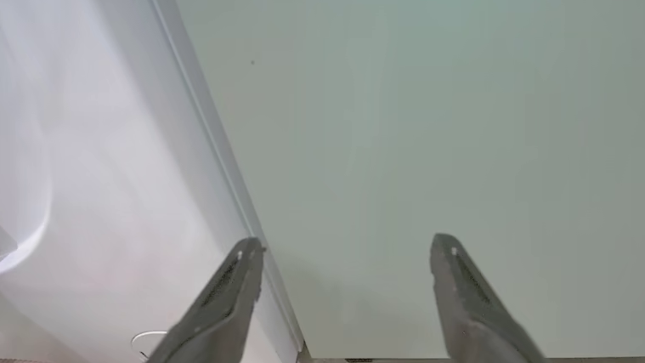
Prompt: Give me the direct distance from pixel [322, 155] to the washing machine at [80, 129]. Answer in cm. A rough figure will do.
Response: Around 16 cm

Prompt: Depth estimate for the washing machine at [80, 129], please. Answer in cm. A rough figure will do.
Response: Around 27 cm

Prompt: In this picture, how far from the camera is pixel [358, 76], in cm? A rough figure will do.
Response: Around 23 cm

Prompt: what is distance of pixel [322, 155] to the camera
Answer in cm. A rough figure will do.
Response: Around 27 cm

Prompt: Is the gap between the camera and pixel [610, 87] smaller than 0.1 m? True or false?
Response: False

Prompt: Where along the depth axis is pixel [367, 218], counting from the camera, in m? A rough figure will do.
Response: Around 0.30 m

